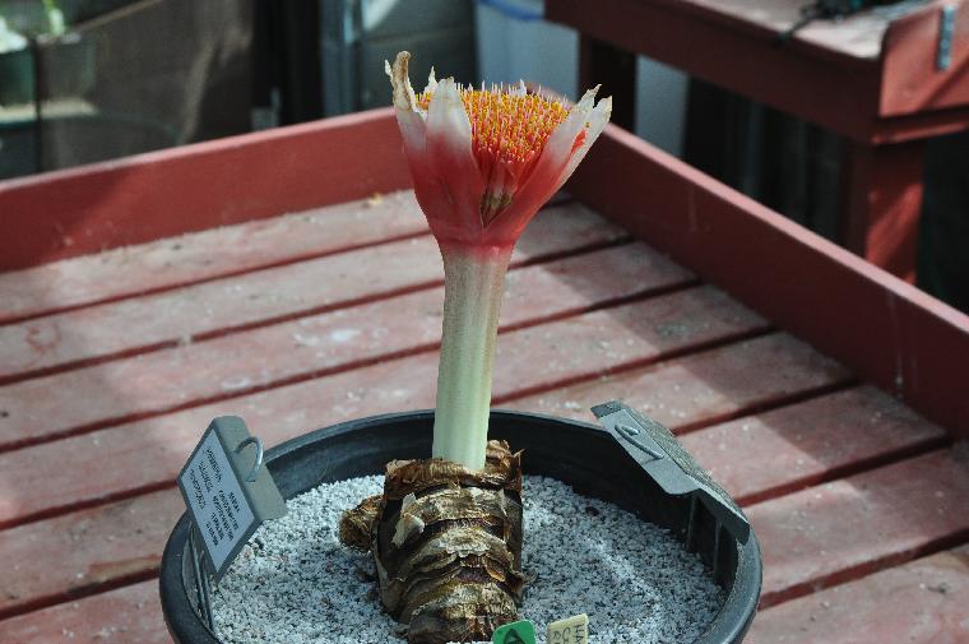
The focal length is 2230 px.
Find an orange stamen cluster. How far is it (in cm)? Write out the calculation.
Location: (505, 138)
Opposite edges: (491, 219), (510, 93)
Apparent size = sqrt((510 - 491)**2 + (219 - 93)**2) = 127 px
Physical size ~ 4.8 cm
Depth = focal length * physical size / apparent size = 2230 * 4.8 / 127 = 84.3 cm
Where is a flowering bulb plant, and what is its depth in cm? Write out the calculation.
Location: (483, 216)
Opposite edges: (453, 461), (495, 89)
Apparent size = sqrt((495 - 453)**2 + (461 - 89)**2) = 374 px
Physical size ~ 14.2 cm
Depth = focal length * physical size / apparent size = 2230 * 14.2 / 374 = 84.7 cm
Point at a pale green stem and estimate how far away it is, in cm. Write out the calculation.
Location: (468, 351)
Opposite edges: (458, 461), (476, 249)
Apparent size = sqrt((476 - 458)**2 + (461 - 249)**2) = 213 px
Physical size ~ 8.4 cm
Depth = focal length * physical size / apparent size = 2230 * 8.4 / 213 = 87.9 cm
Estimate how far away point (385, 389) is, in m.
1.214
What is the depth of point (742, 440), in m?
1.156
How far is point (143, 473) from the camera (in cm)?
113.0
